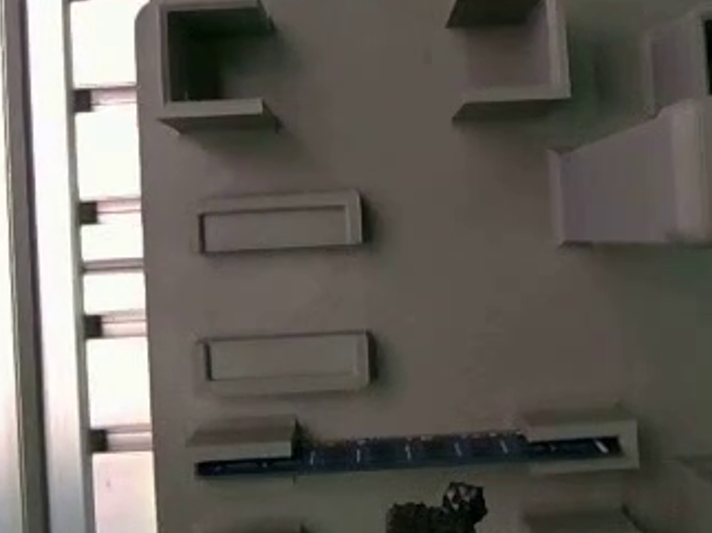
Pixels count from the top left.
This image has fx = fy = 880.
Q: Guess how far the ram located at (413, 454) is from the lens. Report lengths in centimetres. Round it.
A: about 29 cm
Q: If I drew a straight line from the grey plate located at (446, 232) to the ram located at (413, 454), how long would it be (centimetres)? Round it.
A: about 7 cm
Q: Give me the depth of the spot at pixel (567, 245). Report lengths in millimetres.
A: about 301 mm
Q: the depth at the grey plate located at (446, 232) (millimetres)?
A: about 300 mm
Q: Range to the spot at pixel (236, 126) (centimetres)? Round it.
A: about 29 cm
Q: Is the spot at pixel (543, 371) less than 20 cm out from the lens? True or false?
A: false
